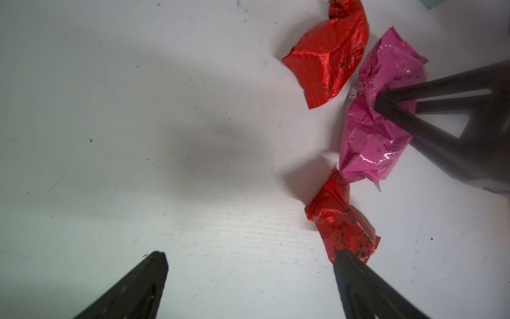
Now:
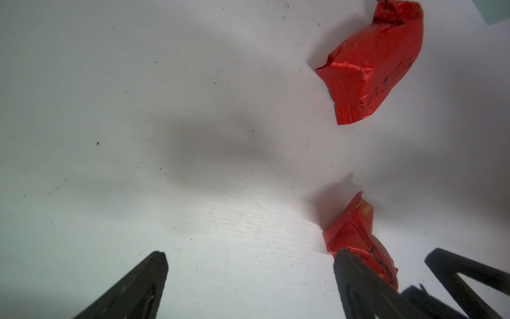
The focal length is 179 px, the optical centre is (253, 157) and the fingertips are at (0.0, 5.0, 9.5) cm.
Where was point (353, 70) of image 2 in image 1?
[311, 56]
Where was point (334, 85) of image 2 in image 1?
[299, 72]
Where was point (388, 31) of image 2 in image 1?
[337, 23]
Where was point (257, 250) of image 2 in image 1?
[245, 231]
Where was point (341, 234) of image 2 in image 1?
[318, 201]
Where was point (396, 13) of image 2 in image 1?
[343, 10]
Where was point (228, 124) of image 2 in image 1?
[206, 115]
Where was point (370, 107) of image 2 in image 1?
[333, 90]
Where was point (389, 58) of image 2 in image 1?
[340, 44]
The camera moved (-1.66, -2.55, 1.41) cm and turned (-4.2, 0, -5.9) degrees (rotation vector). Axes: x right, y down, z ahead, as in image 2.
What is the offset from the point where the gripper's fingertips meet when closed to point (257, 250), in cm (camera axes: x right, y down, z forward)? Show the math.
Match in image 1: (245, 231)
Lens distortion: small
Without the rotation = (245, 231) rotated by (4.2, 0, 5.9) degrees = (239, 215)
Disparity in y = 215 - 250 = -35 px
Pixels from centre = 215 - 157 = 58 px
Depth = (focal length · move down - pixels from centre · move ahead) / disparity = (179 · (-2.55) - 58 · 1.41) / (-35) = (-456.45 - 81.78) / (-35) = -538.23 / (-35) = 15.4 cm
Right of the camera ≈ 0.3 cm
Down from the camera ≈ 7.5 cm
Offset = (right, down, depth) - fingertips = (0.3, 7.5, 15.4) - (0.0, 5.0, 9.5) = (0.3, 2.5, 5.9) cm
Would the fingertips close on that exact spot? no
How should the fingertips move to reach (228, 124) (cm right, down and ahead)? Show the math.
Match in image 1: (206, 115)
Lens distortion: small
Without the rotation = (206, 115) rotated by (4.2, 0, 5.9) degrees = (210, 96)
Disparity in y = 96 - 124 = -28 px
Pixels from centre = 96 - 157 = -61 px
Depth = (focal length · move down - pixels from centre · move ahead) / disparity = (179 · (-2.55) - (-61) · 1.41) / (-28) = (-456.45 - (-86.01)) / (-28) = -370.44 / (-28) = 13.2 cm
Right of the camera = (x - centre x) · depth / focal length = (228 - 253) · 13.2 / 179 = -1.8 cm
Down from the camera = (y - centre y) · depth / focal length = (124 - 157) · 13.2 / 179 = -2.4 cm
Offset = (right, down, depth) - fingertips = (-1.8, -2.4, 13.2) - (0.0, 5.0, 9.5) = (-1.8, -7.4, 3.7) cm
Would the fingertips close on that exact spot? no
